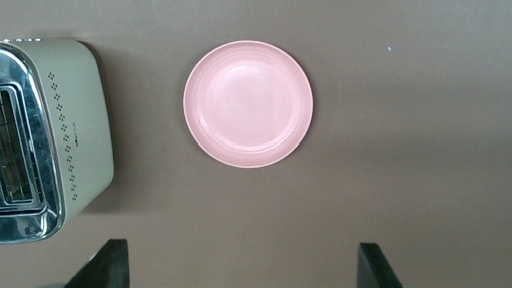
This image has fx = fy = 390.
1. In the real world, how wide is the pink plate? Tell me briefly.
About 20.0cm, judging by the image.
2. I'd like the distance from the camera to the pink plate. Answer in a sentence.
It's about 61.7cm away.
